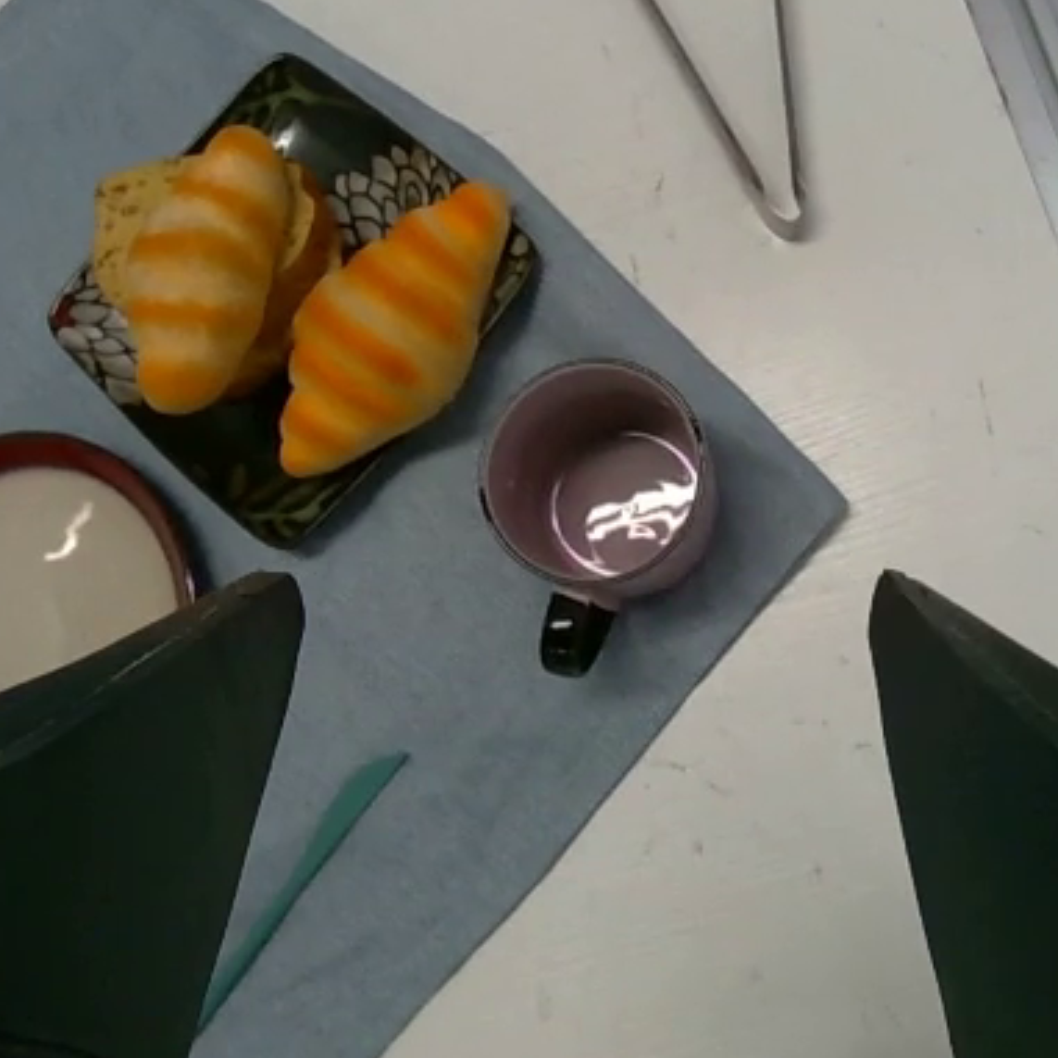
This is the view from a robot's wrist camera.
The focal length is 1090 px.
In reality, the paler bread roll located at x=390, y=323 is 7.4 centimeters wide.
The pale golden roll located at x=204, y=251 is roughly 6.0 centimeters across.
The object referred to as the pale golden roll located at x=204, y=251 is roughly 13.3 centimeters long.
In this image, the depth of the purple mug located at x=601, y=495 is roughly 49.8 centimeters.
